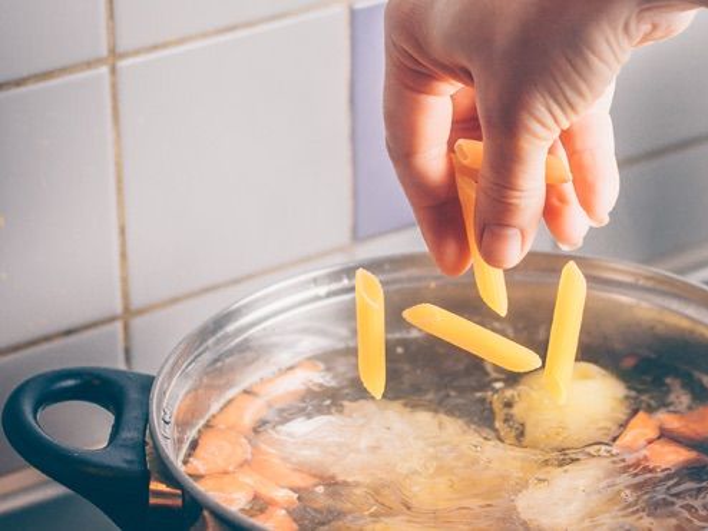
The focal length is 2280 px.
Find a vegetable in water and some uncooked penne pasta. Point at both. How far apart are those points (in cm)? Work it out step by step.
Vegetable in water: pixel (566, 418), depth ≈ 84.1 cm
Uncooked penne pasta: pixel (480, 268), depth ≈ 79.3 cm
Offset in the image plane ≈ 6.4 cm
Depth offset = 84.1 - 79.3 = 4.8 cm
Distance = √(offset in the image plane² + depth offset²) = √(6.4² + 4.8²) = 8.0 cm
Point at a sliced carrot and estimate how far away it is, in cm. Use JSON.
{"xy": [695, 424], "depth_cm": 84.5}
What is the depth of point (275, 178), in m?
0.907
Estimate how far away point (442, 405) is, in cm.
84.9
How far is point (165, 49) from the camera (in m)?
0.853
